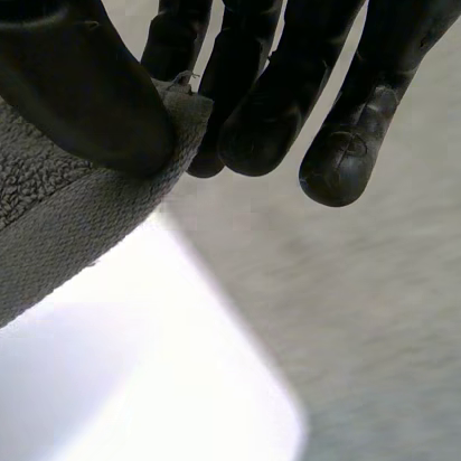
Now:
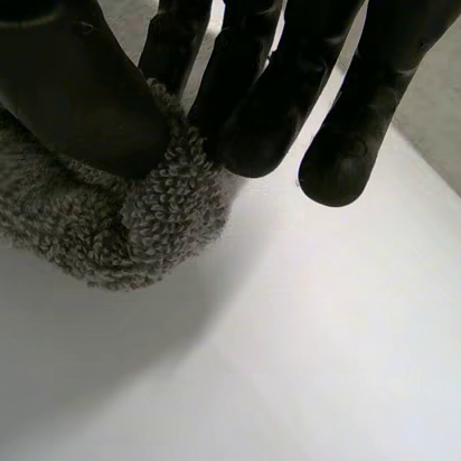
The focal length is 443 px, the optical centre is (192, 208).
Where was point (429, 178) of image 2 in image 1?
[190, 290]
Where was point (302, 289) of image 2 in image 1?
[16, 392]
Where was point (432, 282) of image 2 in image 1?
[143, 382]
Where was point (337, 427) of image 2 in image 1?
out of view
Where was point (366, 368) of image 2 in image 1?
[52, 451]
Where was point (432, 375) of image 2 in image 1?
[113, 454]
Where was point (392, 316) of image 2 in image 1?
[91, 410]
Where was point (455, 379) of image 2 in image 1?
[134, 457]
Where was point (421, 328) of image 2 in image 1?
[116, 419]
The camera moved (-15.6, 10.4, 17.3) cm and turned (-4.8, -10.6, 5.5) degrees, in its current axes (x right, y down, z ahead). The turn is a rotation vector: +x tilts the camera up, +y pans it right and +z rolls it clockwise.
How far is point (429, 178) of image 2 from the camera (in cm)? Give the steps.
In image 1: (190, 290)
Lens distortion: small
Without the rotation = (190, 290) rotated by (4.8, 10.6, -5.5) degrees = (278, 249)
Disparity in x = 278 - 429 = -151 px
Pixels from centre = 278 - 192 = 86 px
Depth = (focal length * move right - pixels from centre * move ahead) / disparity = (443 * (-15.6) - 86 * 17.3) / (-151) = (-6910.8 - 1487.8) / (-151) = -8398.6 / (-151) = 55.6 cm
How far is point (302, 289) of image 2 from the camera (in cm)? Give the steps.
In image 1: (16, 392)
Lens distortion: small
Without the rotation = (16, 392) rotated by (4.8, 10.6, -5.5) degrees = (124, 353)
Disparity in x = 124 - 302 = -178 px
Pixels from centre = 124 - 192 = -68 px
Depth = (focal length * move right - pixels from centre * move ahead) / disparity = (443 * (-15.6) - (-68) * 17.3) / (-178) = (-6910.8 - (-1176.4)) / (-178) = -5734.4 / (-178) = 32.2 cm
